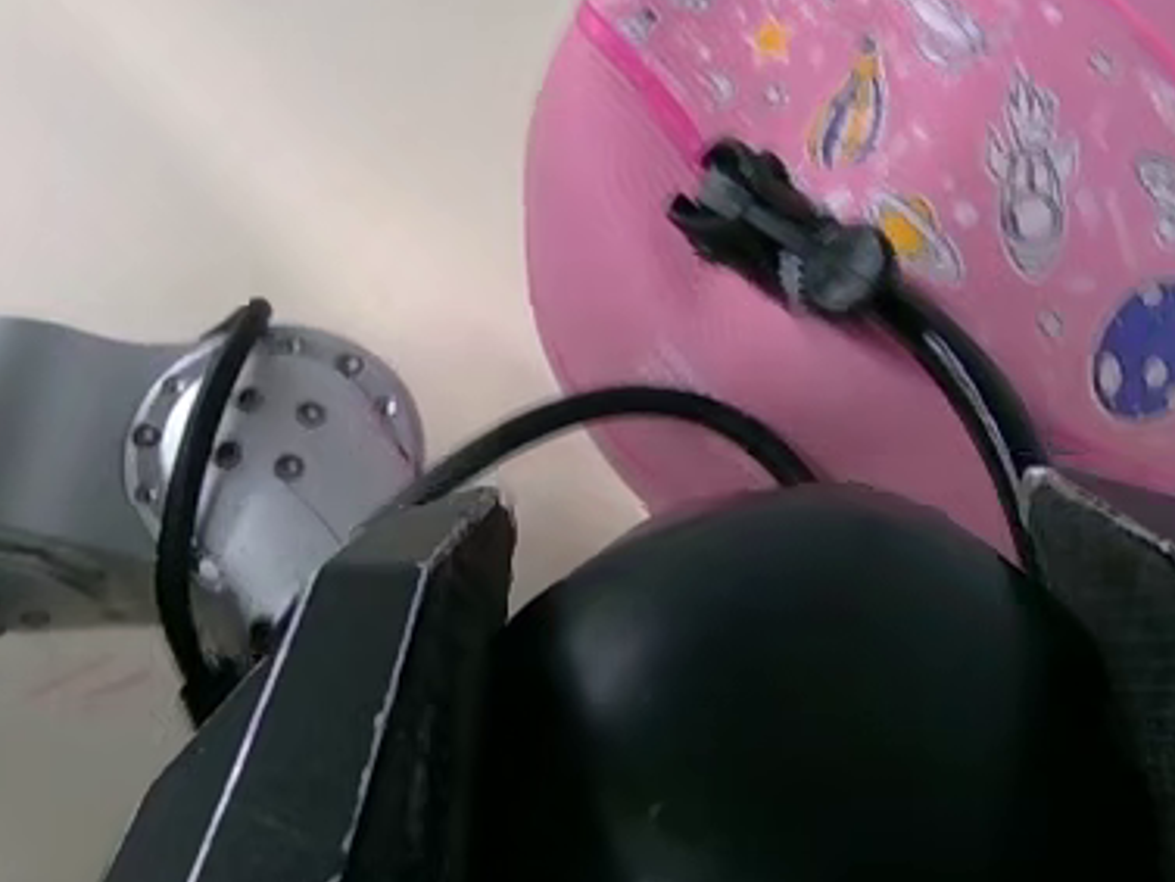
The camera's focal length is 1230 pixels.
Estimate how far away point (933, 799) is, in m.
0.072
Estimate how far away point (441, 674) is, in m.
0.074
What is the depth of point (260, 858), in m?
0.058
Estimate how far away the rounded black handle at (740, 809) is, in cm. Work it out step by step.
Actual span ~ 4.1 cm
Opposite edges: (486, 828), (1126, 781)
Span in pixels = sqrt((1126 - 486)**2 + (828 - 781)**2) = 642 px
Distance from the camera = focal length * actual span / span in pixels = 1230 * 4.1 / 642 = 7.9 cm
